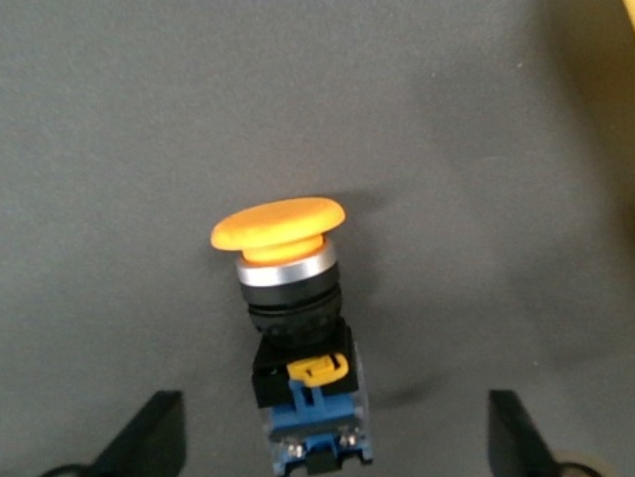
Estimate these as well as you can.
what is distance of the yellow button seen at (291,331) to the camera
Give it in cm. A rough figure will do. -> 15 cm.
The spot at pixel (14,408) is less than 10 cm from camera, true? -> No.
Compute the depth of the spot at pixel (103,365) in camera coordinates. Give it in cm. A rough figure will do. -> 19 cm.
If I'm looking through this camera, how far away is the spot at pixel (90,190)? Give it in cm. A rough figure will do. -> 18 cm.
Is it more than 30 cm from the camera to the spot at pixel (361,165)? -> No.
depth of the spot at pixel (217,185)
Give it in cm. A rough figure will do. -> 18 cm.
